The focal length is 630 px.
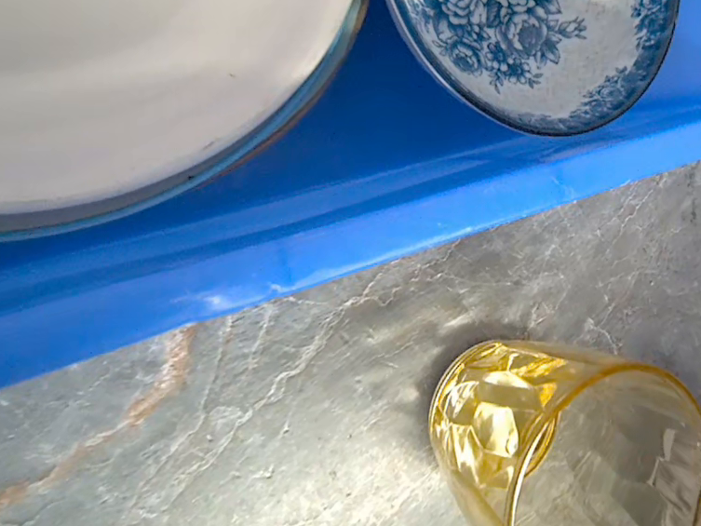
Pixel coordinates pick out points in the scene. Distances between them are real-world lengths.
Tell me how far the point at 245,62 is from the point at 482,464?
0.136 metres

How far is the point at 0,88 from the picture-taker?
190 millimetres

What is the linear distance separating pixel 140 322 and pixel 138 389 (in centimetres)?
10.6

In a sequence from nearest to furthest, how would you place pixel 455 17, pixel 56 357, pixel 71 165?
pixel 56 357
pixel 71 165
pixel 455 17

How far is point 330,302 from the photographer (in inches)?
10.14

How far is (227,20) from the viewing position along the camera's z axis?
20.0cm

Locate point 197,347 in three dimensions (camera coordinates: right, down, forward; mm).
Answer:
(-48, 27, 248)

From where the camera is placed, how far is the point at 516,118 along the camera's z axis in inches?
8.05

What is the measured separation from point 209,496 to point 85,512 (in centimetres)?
3.6

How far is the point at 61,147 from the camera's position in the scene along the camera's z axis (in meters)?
0.190

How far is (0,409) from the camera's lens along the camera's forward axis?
236 millimetres

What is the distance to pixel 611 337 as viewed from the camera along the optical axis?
0.970ft

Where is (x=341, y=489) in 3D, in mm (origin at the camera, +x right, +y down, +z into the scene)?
(0, 83, 267)

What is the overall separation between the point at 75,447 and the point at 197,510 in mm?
44

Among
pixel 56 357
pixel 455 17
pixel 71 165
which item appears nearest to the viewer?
pixel 56 357

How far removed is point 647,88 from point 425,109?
0.087m

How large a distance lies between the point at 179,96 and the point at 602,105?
0.136 m

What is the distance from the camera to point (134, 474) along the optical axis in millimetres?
248

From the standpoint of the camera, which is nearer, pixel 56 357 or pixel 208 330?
pixel 56 357

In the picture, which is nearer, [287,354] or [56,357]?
[56,357]

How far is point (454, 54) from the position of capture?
23.2 centimetres

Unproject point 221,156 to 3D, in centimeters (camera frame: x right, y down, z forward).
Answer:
(-3.3, -2.9, 19.6)
